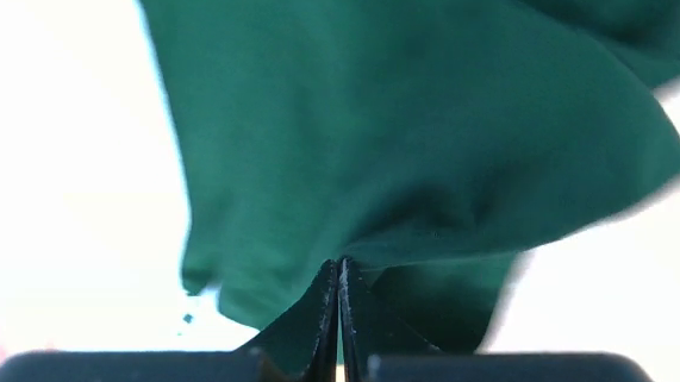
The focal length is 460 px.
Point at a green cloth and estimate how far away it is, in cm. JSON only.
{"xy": [409, 117], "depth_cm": 18.4}
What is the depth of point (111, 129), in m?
0.303
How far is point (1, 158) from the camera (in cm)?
39.2
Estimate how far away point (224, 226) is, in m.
0.262
